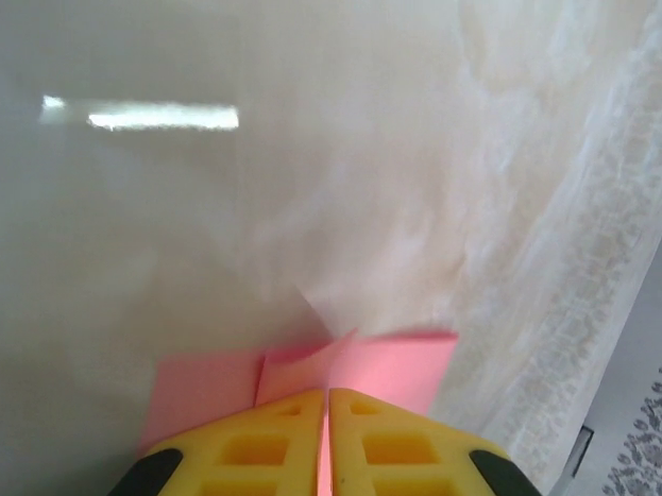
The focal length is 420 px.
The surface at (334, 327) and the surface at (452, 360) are 6.8 centimeters apart.
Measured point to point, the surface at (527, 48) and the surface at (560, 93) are 3.1 centimeters apart.
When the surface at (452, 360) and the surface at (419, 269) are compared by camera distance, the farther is the surface at (452, 360).
